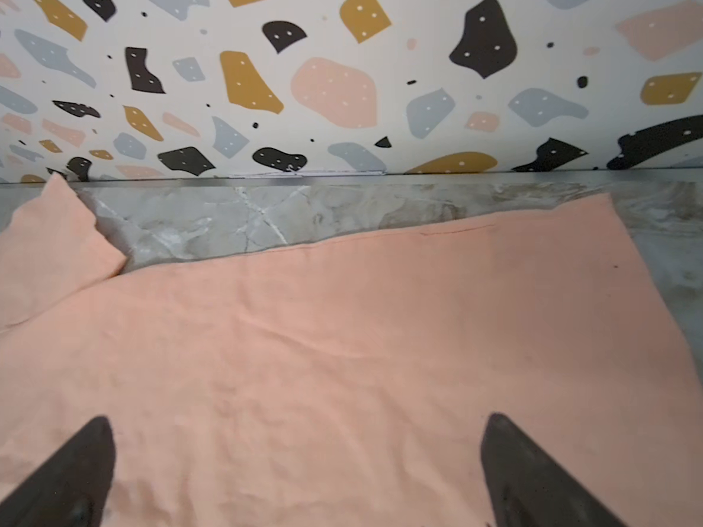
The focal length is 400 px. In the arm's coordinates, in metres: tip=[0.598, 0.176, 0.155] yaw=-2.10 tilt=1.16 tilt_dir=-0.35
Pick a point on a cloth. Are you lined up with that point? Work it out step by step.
Cloth: at (297, 381)
Going straight down, the gripper lands at: (398, 486)
Error right in the picture: about -0.050 m
Error up in the picture: about 0.050 m
Picture right, in the arm's axes = (cos(yaw), sin(yaw)) = (cos(-2.10), sin(-2.10)) = (-0.505, -0.863)
Picture up, in the arm's axes = (-sin(yaw), cos(yaw)) = (0.863, -0.505)
Move = error right * picture right + error up * picture up = -0.050 * (-0.505, -0.863) + 0.050 * (0.863, -0.505) = (0.068, 0.018) m
Goal = tip + move = (0.598, 0.176) + (0.068, 0.018) = (0.666, 0.194) m
Distance to move = sqrt(0.068^2 + 0.018^2) = 0.070 m
Lined up (within 0.02 m)? 0.070 >= 0.02, so no
